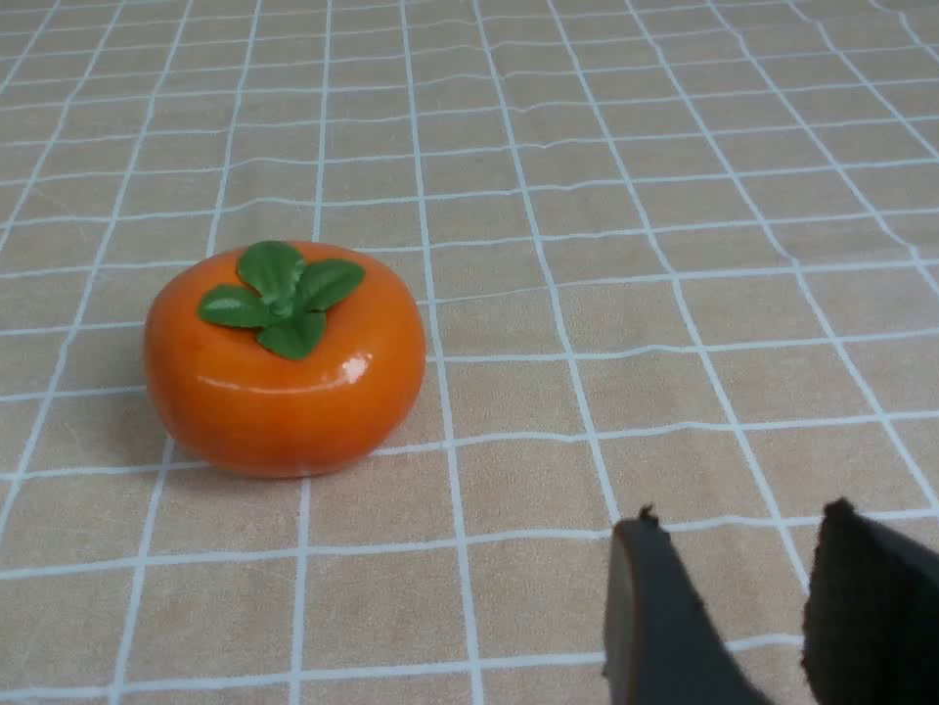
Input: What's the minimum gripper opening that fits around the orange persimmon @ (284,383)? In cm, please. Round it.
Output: roughly 9cm
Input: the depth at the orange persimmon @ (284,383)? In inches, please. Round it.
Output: I'd say 10in.
